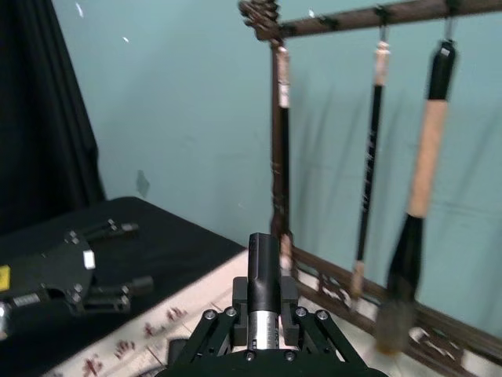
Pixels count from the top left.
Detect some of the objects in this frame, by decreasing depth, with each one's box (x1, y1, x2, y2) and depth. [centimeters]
- black curtain: [0, 0, 104, 235]; 86.8 cm
- large calligraphy brush: [374, 17, 457, 354]; 24.8 cm

